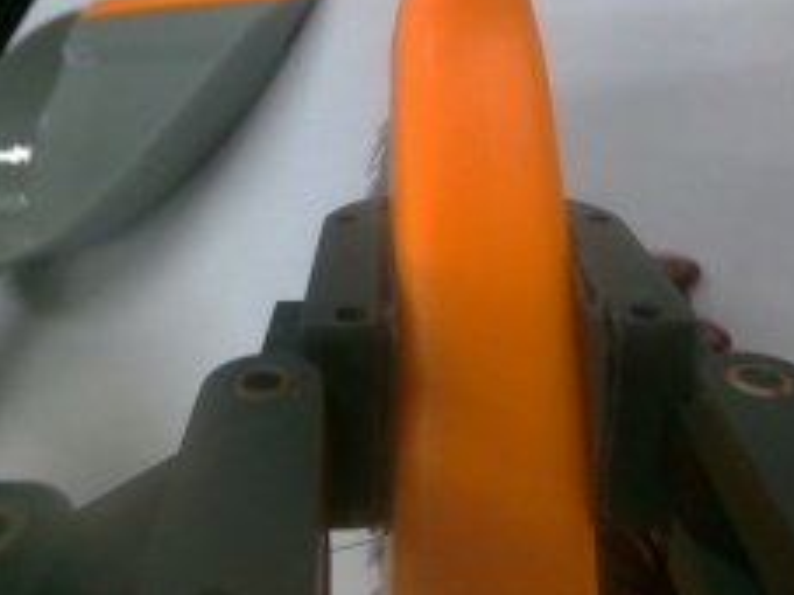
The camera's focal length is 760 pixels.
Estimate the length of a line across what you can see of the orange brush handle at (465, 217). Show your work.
True size ~ 1.9 cm
Opposite edges: (397, 217), (564, 217)
Size in pixels = 564 - 397 = 167 px
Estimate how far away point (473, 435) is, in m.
0.078
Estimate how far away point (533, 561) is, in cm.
7.4
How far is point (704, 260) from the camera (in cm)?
15.5
